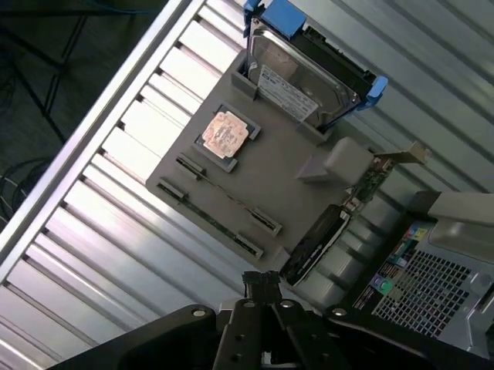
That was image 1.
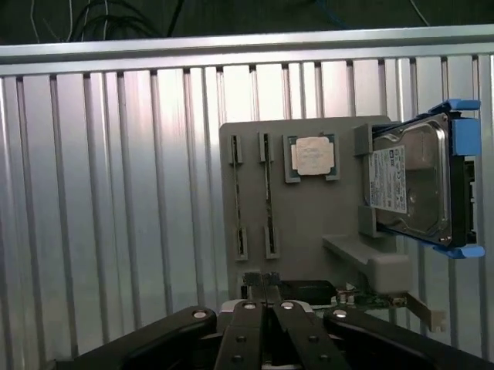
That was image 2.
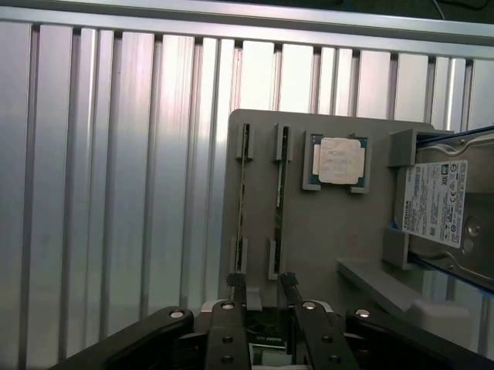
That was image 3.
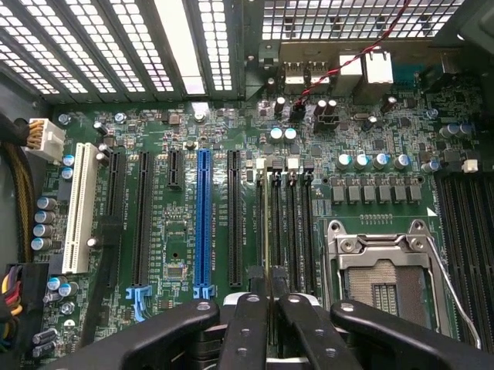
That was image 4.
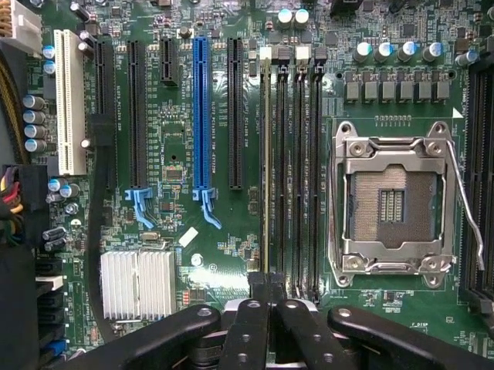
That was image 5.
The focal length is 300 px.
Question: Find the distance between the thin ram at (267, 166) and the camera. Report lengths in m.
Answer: 0.185 meters

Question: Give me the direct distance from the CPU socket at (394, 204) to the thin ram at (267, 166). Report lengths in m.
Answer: 0.082 meters

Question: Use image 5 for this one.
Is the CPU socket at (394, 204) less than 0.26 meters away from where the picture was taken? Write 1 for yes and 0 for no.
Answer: 1

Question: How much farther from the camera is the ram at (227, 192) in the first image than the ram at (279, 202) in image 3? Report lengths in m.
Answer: 0.072 meters

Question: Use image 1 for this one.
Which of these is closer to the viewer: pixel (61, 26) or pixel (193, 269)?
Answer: pixel (193, 269)

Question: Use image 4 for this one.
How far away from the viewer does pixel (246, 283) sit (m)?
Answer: 0.197 meters

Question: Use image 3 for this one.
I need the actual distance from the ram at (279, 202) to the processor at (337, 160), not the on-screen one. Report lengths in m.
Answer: 0.067 meters

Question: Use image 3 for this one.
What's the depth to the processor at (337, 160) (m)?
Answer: 0.287 meters

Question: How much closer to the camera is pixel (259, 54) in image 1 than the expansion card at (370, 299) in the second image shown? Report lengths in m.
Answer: 0.056 meters

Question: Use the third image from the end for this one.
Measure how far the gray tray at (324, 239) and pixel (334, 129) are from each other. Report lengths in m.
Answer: 0.109 meters

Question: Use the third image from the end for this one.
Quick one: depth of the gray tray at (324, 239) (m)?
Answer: 0.301 meters

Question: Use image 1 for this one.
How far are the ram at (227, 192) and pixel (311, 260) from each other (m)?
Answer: 0.126 meters

